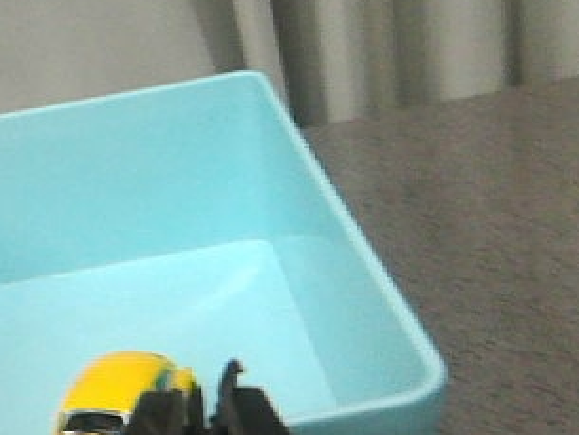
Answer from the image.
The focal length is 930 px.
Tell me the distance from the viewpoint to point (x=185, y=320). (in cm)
47.7

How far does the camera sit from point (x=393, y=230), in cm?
54.9

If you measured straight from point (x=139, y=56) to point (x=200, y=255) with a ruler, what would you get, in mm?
205

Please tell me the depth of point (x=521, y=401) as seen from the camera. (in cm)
39.3

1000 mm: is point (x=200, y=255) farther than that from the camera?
No

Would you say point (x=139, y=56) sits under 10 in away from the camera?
No

